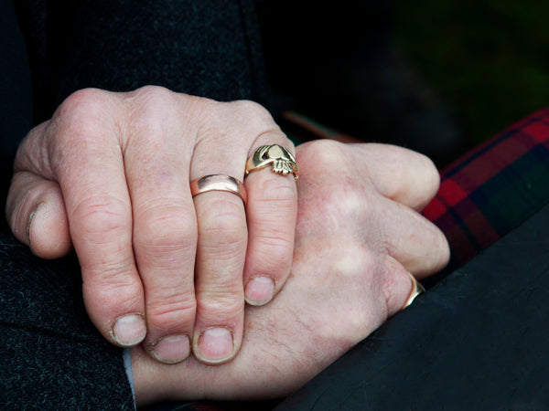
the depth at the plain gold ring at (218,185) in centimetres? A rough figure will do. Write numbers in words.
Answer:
thirty-two centimetres
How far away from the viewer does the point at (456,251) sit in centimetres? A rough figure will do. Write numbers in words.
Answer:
forty-six centimetres
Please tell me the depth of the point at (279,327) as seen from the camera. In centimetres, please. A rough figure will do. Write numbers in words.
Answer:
thirty-five centimetres
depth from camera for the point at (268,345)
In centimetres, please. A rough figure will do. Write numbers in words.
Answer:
thirty-five centimetres
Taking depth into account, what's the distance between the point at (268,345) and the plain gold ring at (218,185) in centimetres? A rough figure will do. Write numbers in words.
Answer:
seven centimetres
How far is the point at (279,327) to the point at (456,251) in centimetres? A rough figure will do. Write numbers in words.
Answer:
fourteen centimetres
